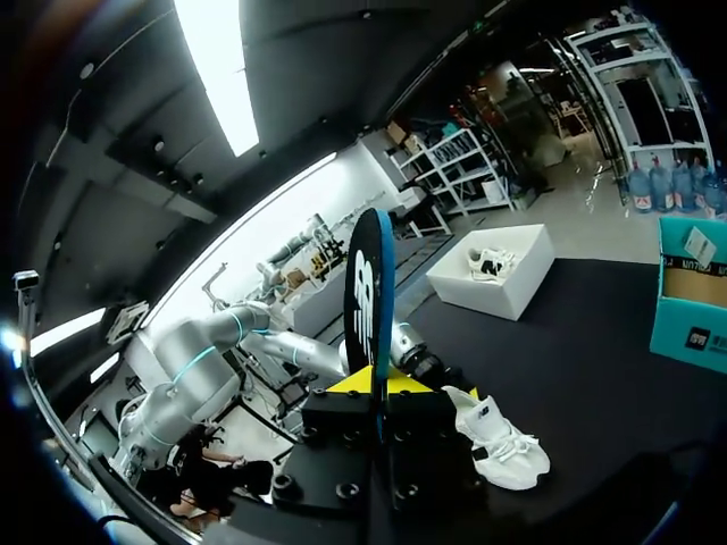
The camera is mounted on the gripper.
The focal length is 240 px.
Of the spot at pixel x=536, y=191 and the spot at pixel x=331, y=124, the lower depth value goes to the spot at pixel x=536, y=191.
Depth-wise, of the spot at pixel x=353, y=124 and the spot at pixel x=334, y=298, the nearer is the spot at pixel x=334, y=298.
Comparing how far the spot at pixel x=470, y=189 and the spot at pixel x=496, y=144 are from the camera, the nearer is the spot at pixel x=496, y=144.
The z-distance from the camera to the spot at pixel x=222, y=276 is 4.04 m.
